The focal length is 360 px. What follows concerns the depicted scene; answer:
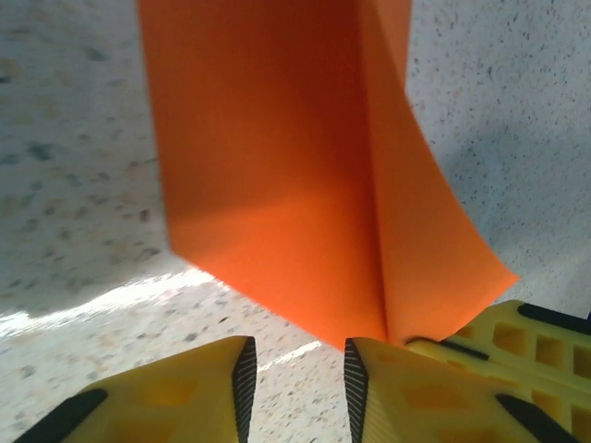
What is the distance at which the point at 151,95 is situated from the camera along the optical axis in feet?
0.308

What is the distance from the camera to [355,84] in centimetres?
12.9

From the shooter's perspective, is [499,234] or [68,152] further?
[499,234]

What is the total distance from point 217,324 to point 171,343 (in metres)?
0.017

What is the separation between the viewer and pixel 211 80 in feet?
0.333

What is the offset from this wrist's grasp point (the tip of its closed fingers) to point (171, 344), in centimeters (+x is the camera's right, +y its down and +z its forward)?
(-4.3, 0.8, 2.9)

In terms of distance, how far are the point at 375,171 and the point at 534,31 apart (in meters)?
0.130

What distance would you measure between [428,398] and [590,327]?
0.094 m

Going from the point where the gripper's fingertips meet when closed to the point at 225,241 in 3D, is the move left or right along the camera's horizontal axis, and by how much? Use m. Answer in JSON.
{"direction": "left", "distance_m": 0.025}

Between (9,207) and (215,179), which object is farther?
(215,179)

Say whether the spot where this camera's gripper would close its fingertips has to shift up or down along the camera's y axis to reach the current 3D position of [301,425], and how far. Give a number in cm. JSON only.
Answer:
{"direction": "down", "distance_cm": 6.9}

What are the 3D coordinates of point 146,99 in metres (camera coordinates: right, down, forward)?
(-0.039, -0.032, 0.093)

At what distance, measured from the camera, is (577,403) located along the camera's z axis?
0.354 feet

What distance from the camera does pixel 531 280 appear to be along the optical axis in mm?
308

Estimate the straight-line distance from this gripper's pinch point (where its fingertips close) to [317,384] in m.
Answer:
0.097

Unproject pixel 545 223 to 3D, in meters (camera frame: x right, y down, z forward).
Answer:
(0.199, 0.002, 0.284)

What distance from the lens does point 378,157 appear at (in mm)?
140

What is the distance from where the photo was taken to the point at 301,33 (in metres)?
0.112

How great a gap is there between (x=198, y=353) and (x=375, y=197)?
0.324 feet

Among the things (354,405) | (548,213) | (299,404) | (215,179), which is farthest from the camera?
(548,213)

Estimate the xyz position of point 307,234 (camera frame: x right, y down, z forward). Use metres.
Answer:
(0.005, 0.005, 0.139)

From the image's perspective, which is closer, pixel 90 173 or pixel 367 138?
pixel 90 173

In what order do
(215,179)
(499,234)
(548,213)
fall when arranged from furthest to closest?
(548,213)
(499,234)
(215,179)

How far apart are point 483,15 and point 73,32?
0.164 meters

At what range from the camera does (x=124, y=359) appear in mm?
114

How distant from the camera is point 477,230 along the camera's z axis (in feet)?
0.726

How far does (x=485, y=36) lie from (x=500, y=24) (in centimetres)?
1.3
